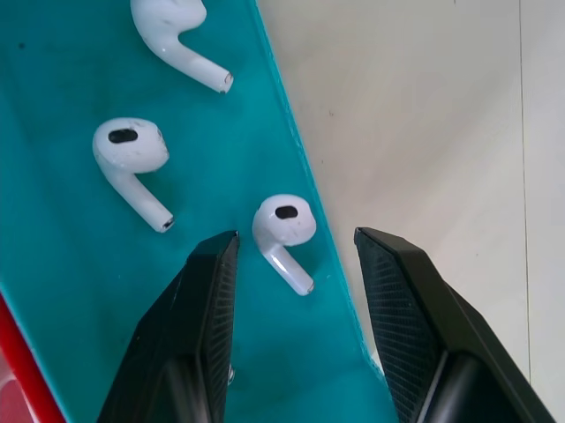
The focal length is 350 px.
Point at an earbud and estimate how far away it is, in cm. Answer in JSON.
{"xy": [284, 224], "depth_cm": 11.0}
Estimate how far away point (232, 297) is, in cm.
9.0
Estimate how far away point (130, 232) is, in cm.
11.1
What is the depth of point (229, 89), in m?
0.115
